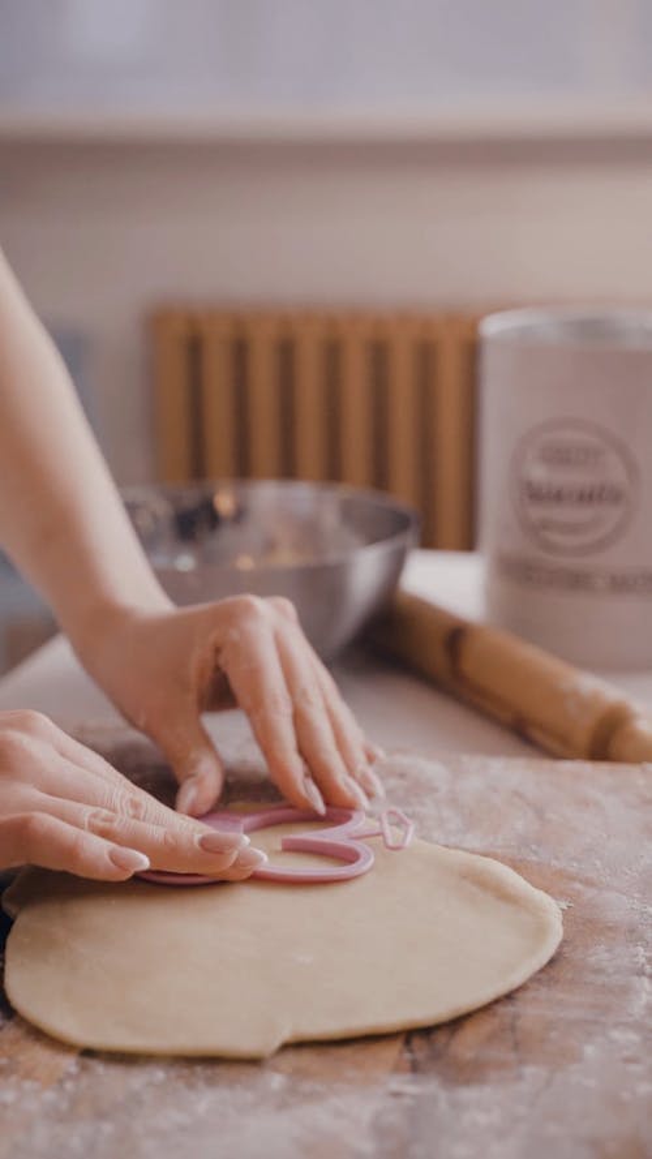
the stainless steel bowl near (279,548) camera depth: 5.1 ft.
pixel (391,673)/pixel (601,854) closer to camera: Pixel (601,854).
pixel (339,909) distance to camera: 3.5 ft.
